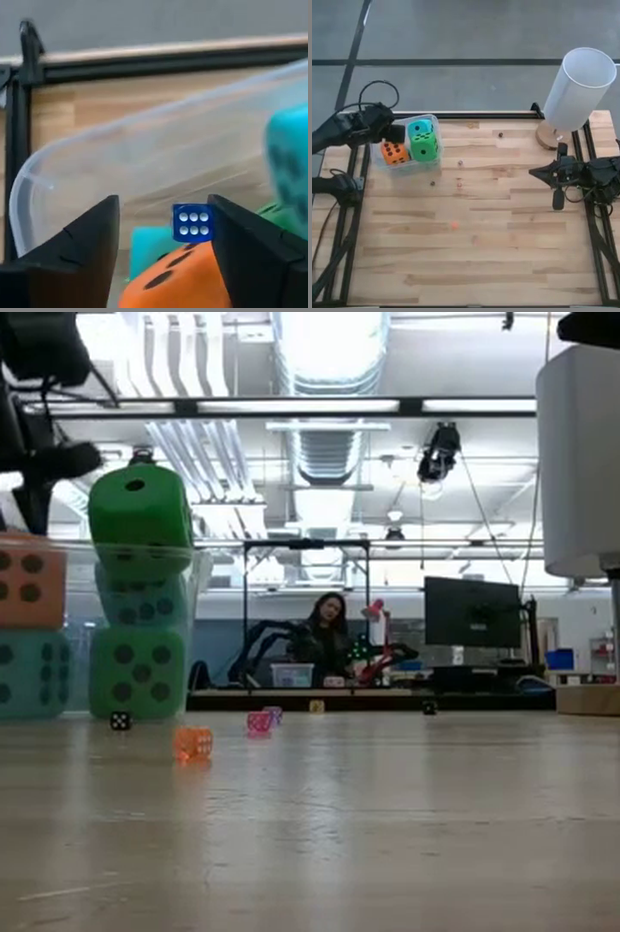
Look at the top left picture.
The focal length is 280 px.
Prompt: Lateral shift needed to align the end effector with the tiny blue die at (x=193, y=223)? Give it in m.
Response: Compared with the fingertips, the tiny blue die at (x=193, y=223) sits off to the side by 0.009 m to the right.

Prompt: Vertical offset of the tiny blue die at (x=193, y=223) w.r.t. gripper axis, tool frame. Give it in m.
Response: The TCP, moving up or down in the tool frame to center on the tiny blue die at (x=193, y=223), needs to go 0.002 m down.

